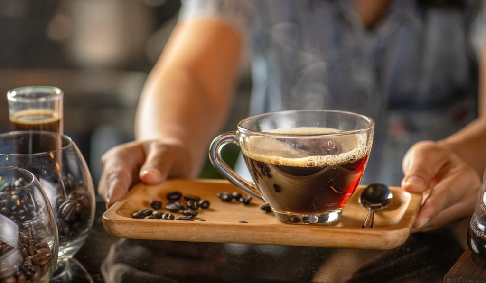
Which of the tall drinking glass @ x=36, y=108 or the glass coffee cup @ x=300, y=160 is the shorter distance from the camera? Closer: the glass coffee cup
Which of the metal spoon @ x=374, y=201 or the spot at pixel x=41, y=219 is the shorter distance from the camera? Closer: the spot at pixel x=41, y=219
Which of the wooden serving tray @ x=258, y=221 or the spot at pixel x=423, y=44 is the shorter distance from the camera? Closer: the wooden serving tray @ x=258, y=221
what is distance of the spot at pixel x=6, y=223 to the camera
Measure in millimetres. The depth is 552 millimetres.
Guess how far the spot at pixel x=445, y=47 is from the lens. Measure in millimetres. It's 1044 millimetres away.
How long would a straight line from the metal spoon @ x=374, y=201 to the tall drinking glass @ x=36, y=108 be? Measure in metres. Straight line: 0.295 metres.
